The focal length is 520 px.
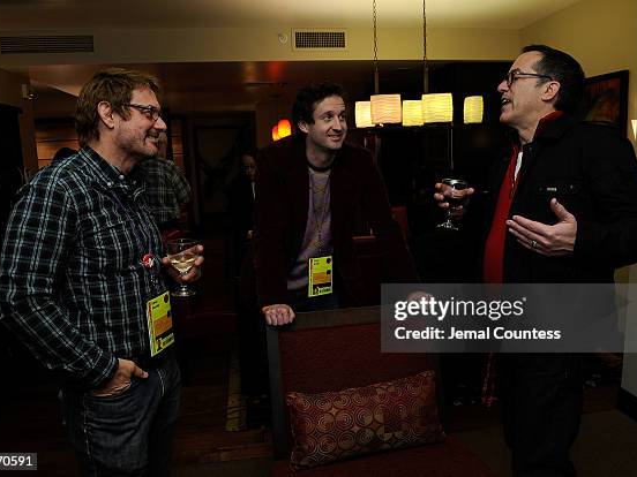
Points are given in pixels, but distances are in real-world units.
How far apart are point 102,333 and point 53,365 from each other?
0.13m

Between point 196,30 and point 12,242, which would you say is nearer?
point 12,242

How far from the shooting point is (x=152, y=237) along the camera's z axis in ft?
4.70

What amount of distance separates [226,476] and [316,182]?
1415mm

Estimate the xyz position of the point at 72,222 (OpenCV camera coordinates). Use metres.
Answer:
(-0.56, -0.04, 1.18)

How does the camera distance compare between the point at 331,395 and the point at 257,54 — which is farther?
the point at 257,54

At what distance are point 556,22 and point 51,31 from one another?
199 inches

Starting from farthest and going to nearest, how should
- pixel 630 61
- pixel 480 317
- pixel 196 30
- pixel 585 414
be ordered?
pixel 196 30
pixel 630 61
pixel 585 414
pixel 480 317

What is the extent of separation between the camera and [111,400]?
1.26 metres

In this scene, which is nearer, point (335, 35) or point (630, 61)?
point (630, 61)

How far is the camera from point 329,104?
6.56 feet

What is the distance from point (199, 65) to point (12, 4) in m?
1.93

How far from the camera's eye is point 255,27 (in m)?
5.44

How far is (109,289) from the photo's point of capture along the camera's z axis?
4.13 ft

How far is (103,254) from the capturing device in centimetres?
124

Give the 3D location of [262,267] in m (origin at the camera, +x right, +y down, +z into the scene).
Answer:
(-0.21, 0.11, 1.93)

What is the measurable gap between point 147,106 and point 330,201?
941mm

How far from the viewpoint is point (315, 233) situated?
218 centimetres

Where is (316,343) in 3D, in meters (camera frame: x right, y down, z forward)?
(-0.01, 0.32, 1.58)

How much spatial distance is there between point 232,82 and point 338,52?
252cm

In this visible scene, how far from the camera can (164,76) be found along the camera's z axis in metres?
6.94

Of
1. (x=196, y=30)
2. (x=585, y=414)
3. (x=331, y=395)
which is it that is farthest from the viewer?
(x=196, y=30)

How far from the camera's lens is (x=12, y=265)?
1.14m
